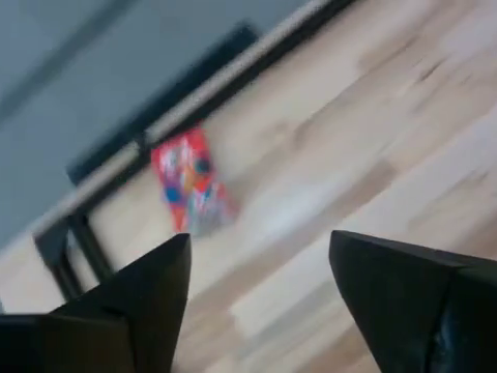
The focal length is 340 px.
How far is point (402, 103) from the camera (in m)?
0.435
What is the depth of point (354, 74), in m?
0.461
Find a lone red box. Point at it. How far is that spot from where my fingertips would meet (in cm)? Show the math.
Where the fingertips would meet: pixel (259, 248), depth ≈ 11.0 cm
Lone red box: pixel (189, 187), depth ≈ 42.7 cm
Forward = object depth − fingertip depth = 42.7 − 11.0 = 31.7 cm
Right of the fingertips ≈ -5.9 cm
Down from the fingertips ≈ -2.3 cm
Distance = √(forward² + right² + down²) = √(31.7² + (-5.9)² + (-2.3)²) = 32.3 cm
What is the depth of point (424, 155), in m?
0.412
